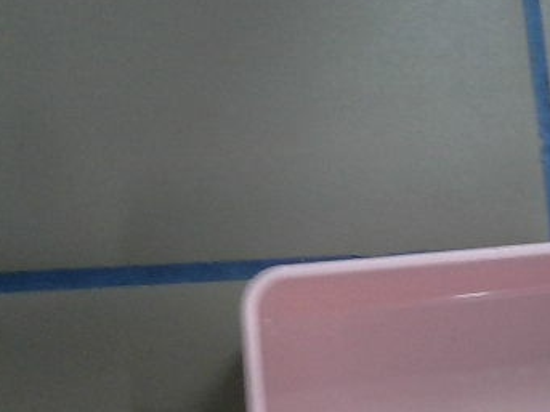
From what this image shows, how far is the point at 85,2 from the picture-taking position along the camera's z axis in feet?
1.27

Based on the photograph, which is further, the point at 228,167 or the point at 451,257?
the point at 228,167

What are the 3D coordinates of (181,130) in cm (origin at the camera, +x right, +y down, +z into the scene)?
(-4.6, -3.7, 37.8)

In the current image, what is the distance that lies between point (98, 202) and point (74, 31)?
0.286 feet

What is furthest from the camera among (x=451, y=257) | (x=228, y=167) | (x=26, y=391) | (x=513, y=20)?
(x=513, y=20)

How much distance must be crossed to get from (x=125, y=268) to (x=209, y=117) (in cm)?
8.6

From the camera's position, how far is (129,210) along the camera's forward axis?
14.41 inches

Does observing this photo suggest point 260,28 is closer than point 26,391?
No

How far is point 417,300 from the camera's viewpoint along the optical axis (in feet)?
1.17

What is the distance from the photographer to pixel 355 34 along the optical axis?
1.308 ft

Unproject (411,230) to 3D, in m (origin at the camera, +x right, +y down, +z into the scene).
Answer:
(0.069, 0.012, 0.377)

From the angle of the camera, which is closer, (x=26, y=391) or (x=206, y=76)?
(x=26, y=391)

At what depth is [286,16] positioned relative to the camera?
39.7 centimetres

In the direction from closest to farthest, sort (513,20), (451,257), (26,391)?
(451,257) → (26,391) → (513,20)

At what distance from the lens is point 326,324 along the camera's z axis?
35.9cm

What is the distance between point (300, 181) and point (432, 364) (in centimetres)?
11.2

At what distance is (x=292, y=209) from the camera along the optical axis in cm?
37.3

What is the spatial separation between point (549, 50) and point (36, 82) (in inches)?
10.53

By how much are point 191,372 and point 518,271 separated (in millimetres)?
157

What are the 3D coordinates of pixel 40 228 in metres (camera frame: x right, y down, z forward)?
(-0.110, 0.011, 0.361)

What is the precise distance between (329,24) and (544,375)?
21.2 centimetres

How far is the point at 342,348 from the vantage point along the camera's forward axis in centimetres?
35.8

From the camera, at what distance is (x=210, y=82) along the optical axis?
38.5cm
